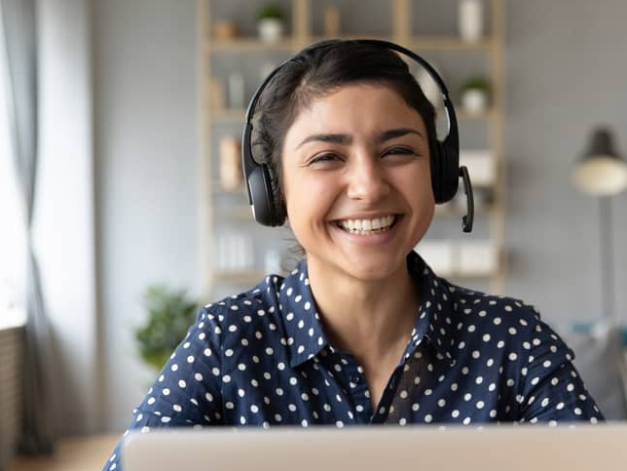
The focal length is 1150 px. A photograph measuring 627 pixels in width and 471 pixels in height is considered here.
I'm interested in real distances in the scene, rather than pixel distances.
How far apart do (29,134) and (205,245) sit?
3.67 ft

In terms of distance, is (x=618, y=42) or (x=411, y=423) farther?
(x=618, y=42)

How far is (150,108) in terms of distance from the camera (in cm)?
650

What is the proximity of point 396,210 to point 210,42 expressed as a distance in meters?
5.25

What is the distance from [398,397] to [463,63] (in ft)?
17.5

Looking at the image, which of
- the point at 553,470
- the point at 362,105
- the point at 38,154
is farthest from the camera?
the point at 38,154

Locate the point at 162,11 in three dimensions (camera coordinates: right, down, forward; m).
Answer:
(-0.84, -1.25, 6.51)

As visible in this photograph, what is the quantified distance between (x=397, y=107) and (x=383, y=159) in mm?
60

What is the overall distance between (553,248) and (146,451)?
588 cm

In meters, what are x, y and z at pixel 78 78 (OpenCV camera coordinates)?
(-1.27, -0.85, 6.32)

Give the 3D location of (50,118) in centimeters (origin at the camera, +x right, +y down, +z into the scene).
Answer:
(-142, -63, 633)

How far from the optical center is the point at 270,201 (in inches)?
56.4

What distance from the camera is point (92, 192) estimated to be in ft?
21.0

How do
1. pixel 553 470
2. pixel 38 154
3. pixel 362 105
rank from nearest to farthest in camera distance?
1. pixel 553 470
2. pixel 362 105
3. pixel 38 154

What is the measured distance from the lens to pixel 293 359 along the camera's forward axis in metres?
1.33

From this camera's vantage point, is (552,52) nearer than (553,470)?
No

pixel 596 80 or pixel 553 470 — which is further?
pixel 596 80

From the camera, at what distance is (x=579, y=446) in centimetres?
70

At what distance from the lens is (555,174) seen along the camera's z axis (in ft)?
21.1

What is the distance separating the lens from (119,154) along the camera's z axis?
21.3ft

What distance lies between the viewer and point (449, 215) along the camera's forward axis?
639 centimetres

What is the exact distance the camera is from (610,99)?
6415 millimetres

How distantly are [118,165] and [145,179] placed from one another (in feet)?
0.56
